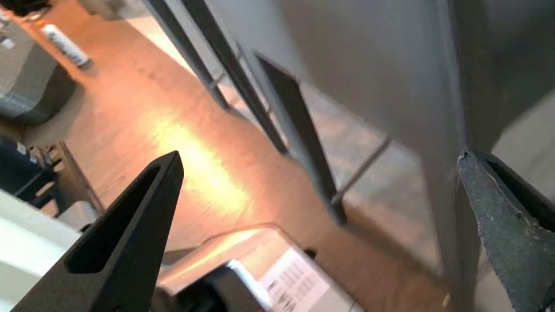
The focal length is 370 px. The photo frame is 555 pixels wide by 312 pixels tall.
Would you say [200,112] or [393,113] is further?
[200,112]

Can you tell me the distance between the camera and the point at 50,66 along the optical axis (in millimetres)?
1895

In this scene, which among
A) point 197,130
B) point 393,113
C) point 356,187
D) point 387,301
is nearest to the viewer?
point 393,113

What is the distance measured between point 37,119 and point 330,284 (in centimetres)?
189.0

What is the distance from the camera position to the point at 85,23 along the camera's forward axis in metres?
2.508

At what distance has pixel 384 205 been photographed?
0.826 m

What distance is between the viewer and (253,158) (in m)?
1.095

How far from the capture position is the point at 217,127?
1248 millimetres

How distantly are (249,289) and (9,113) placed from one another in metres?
1.797

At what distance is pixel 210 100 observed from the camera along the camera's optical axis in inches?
53.57

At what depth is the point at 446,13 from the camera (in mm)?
166

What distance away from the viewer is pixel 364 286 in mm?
738

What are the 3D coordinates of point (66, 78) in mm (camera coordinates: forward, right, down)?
(1954, -1087, -399)

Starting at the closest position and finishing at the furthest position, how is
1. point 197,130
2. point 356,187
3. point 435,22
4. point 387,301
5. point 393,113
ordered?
point 435,22 < point 393,113 < point 387,301 < point 356,187 < point 197,130

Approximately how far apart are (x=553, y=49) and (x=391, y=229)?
1.996 feet

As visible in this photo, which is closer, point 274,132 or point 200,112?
point 274,132

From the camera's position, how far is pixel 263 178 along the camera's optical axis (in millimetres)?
1032

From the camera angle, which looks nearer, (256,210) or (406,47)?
(406,47)

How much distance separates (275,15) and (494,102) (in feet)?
0.604

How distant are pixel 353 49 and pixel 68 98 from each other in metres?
2.041

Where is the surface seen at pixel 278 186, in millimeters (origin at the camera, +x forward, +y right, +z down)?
(994, 5, 83)

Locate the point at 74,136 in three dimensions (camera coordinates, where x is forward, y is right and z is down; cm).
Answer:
(167.4, -90.1, -8.4)

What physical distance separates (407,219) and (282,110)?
1.312 ft
